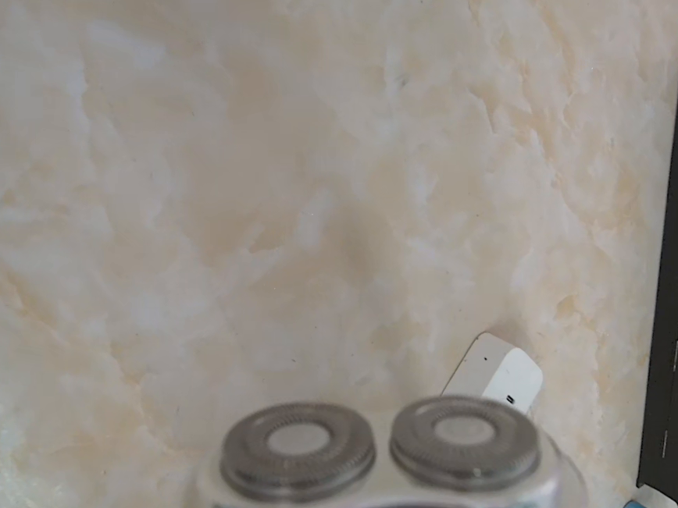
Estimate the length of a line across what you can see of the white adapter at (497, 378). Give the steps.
Physical size ≈ 4.6 cm
Edges: (461, 360), (536, 398)
Size in pixels = √((536 − 461)² + (398 − 360)²) = 84 px
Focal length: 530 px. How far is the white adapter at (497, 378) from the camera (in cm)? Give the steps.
Depth = focal length × physical size / size in pixels = 530 × 4.6 / 84 = 29.0 cm
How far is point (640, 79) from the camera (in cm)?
32.4
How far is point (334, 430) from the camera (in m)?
0.070
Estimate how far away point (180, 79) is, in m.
0.185
